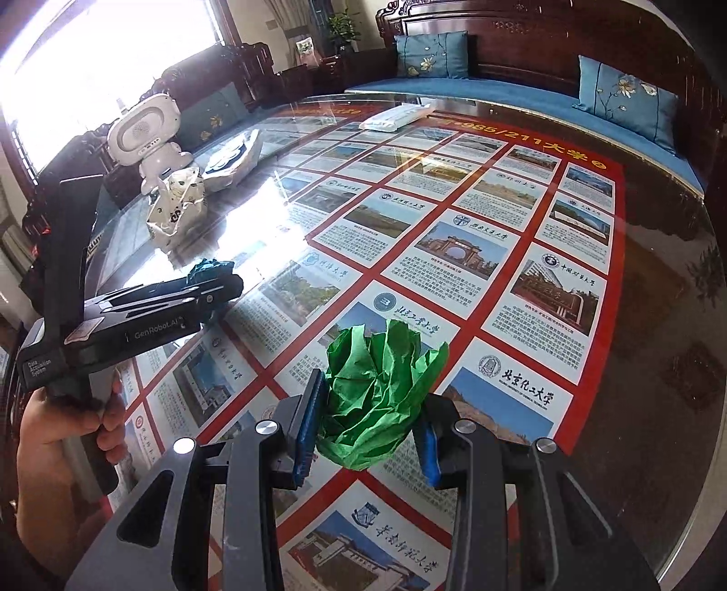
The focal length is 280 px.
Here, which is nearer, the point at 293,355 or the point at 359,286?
the point at 293,355

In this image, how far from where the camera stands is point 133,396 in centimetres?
18.2

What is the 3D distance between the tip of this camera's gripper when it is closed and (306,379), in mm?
50

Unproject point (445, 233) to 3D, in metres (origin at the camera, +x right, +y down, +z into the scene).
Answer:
(0.069, -0.059, 0.215)

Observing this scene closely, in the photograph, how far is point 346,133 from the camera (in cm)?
43.2

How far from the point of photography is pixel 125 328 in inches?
4.12

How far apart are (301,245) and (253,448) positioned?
204 millimetres

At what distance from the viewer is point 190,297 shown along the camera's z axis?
16.6 cm

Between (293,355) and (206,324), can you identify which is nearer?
(293,355)

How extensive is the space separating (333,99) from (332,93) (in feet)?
2.641

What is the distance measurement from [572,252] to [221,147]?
91.8 centimetres

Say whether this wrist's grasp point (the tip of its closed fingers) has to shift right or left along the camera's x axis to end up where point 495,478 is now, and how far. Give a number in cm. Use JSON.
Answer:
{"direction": "right", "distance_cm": 3.2}

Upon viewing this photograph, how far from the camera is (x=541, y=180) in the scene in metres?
0.239

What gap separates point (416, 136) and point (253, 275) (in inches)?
12.52

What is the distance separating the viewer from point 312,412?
90 millimetres

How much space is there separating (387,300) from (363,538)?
0.146m

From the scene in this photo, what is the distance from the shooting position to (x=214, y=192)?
0.407 meters

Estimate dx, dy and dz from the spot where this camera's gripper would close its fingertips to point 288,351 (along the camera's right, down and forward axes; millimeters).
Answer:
(-50, -6, 50)

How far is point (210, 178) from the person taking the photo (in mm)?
356

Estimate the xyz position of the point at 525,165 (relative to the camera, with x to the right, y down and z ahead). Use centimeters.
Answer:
(19.8, -17.0, 26.4)

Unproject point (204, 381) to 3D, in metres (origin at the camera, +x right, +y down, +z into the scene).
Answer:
(-0.117, 0.056, 0.178)

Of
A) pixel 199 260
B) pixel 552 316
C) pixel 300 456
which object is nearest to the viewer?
pixel 300 456

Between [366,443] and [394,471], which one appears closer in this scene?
[366,443]

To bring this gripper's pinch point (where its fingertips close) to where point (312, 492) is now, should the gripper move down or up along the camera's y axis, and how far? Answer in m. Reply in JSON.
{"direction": "down", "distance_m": 0.061}

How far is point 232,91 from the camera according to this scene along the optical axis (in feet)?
4.387

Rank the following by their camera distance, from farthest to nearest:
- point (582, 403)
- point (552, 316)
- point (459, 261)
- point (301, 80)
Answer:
point (301, 80)
point (459, 261)
point (552, 316)
point (582, 403)

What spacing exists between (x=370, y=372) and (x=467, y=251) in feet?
0.456
